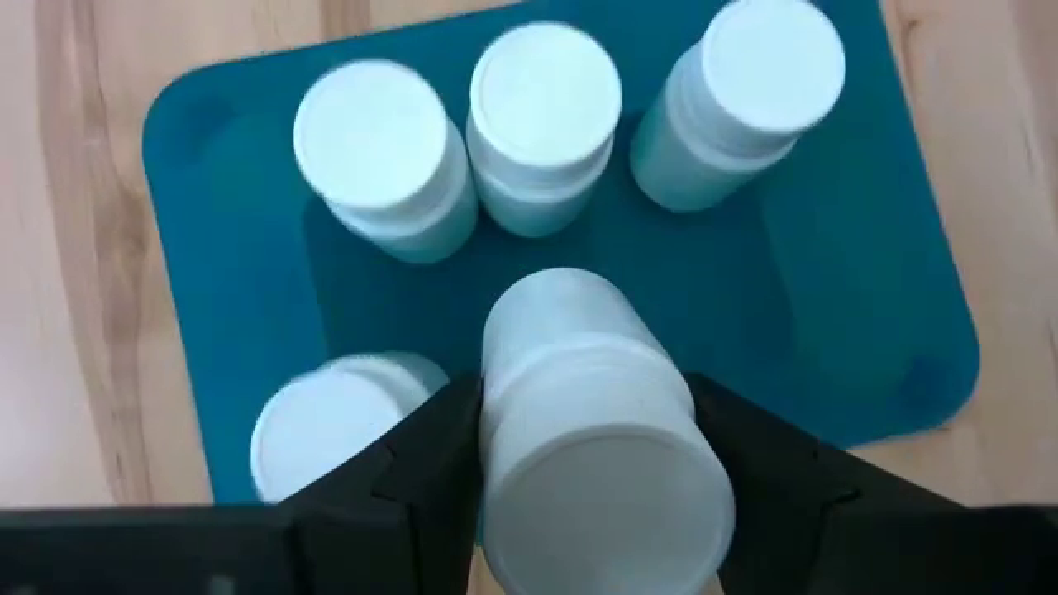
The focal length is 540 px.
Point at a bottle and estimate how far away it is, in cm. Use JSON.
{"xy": [754, 83], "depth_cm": 12.8}
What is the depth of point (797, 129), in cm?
12.8
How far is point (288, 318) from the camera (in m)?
0.19
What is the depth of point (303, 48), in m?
0.20
